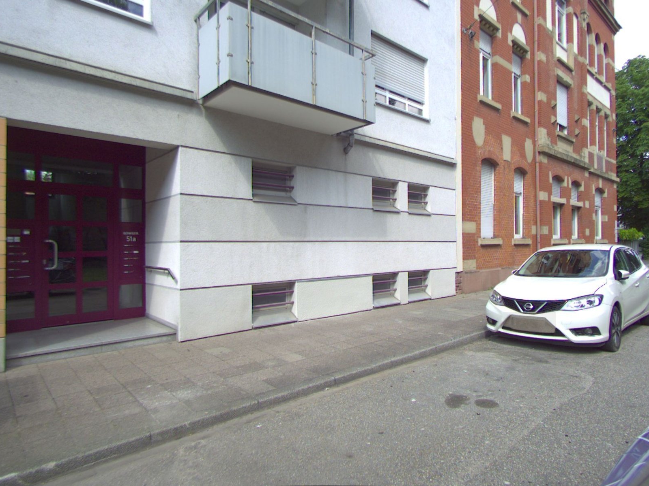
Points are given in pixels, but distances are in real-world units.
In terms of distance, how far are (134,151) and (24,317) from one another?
3.00 meters

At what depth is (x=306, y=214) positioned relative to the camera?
7487 millimetres

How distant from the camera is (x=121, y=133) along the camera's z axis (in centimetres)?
543

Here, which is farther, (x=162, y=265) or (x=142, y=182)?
(x=142, y=182)

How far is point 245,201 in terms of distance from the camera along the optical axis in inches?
263

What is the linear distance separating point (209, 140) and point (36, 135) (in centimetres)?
257

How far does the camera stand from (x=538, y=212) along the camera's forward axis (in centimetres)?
1446

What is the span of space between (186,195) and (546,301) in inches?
215

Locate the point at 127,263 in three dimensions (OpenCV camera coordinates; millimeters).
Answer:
(-3381, 335, 6928)

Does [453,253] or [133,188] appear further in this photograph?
[453,253]

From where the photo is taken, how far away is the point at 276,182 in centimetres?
729

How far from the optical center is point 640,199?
120ft

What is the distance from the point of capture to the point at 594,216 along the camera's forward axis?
1873cm

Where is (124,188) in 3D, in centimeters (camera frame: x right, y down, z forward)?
(-341, -89, 690)

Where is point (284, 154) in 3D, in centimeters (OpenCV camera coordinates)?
(-71, -152, 716)

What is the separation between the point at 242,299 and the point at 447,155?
6.90m

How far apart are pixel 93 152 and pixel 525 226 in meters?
13.3

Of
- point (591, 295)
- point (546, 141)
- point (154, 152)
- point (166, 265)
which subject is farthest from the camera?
point (546, 141)

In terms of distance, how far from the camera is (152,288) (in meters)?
6.88

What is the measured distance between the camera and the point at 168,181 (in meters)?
6.30

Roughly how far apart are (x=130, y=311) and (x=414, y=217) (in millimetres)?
6403

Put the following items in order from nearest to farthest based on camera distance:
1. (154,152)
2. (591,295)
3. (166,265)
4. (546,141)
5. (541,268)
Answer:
(591,295) < (166,265) < (154,152) < (541,268) < (546,141)

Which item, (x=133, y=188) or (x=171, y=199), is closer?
(x=171, y=199)
